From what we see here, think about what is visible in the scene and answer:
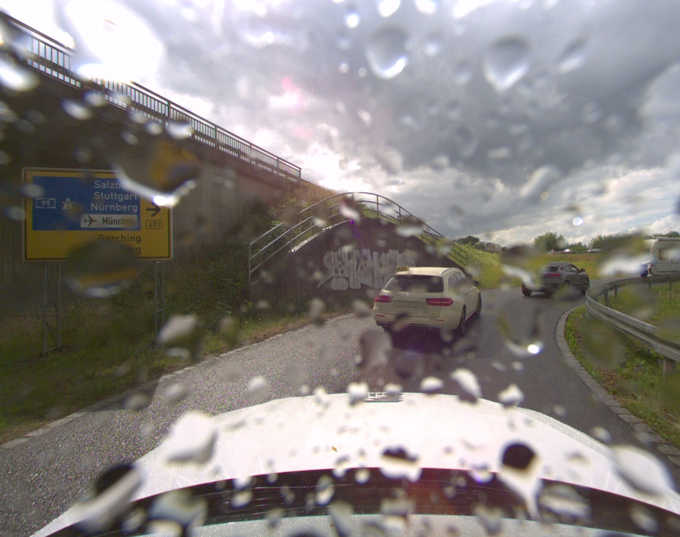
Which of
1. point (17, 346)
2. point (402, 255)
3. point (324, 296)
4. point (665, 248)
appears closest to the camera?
point (17, 346)

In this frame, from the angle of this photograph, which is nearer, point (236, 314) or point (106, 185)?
point (106, 185)

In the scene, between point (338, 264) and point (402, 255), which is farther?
point (402, 255)

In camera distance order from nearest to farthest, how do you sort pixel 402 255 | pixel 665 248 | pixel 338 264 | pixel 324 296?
pixel 324 296, pixel 338 264, pixel 402 255, pixel 665 248

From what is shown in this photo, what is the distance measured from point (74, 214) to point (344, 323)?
6.07 m

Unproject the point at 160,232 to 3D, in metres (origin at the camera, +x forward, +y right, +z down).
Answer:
(7.13, -3.63, -0.72)

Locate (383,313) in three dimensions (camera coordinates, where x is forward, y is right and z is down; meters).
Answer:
(6.67, 0.92, 0.91)

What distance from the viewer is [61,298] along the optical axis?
42.2ft

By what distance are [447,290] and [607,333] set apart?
157 inches

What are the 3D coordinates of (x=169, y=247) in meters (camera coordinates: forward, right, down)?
(7.17, -3.48, -0.43)

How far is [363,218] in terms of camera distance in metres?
16.0

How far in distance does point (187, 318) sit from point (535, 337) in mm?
8603

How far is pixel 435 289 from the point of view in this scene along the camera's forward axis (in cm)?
624

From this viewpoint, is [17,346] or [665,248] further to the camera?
[665,248]

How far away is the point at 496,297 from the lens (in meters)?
13.5

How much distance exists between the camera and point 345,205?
1546 cm

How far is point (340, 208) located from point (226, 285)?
734 centimetres

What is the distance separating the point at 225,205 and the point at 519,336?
13.0 m

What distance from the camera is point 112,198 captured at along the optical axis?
7073 mm

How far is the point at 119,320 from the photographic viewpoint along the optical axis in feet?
28.2

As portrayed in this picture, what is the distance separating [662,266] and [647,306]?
13.3 m

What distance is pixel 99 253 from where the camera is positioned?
7035 mm

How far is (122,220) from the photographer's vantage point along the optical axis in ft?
23.2
